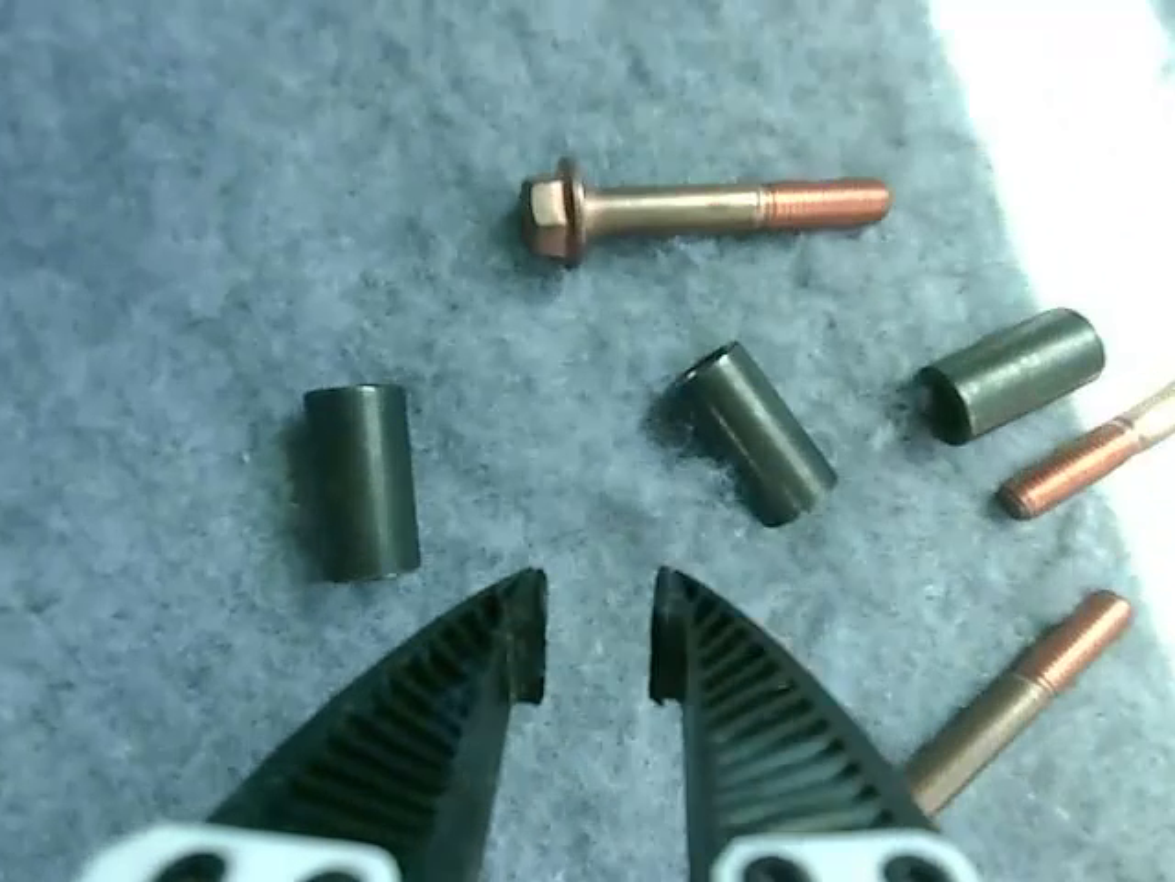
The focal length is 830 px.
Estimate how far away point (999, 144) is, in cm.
17.8
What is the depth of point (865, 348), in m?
0.17
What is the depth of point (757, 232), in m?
0.17
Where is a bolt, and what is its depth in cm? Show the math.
Pixel: (707, 206)
Endpoints: (522, 209), (825, 228)
Apparent size = sqrt((825 - 522)^2 + (228 - 209)^2) = 304 px
Actual size ≈ 6.2 cm
Depth = focal length * actual size / apparent size = 830 * 6.2 / 304 = 16.9 cm
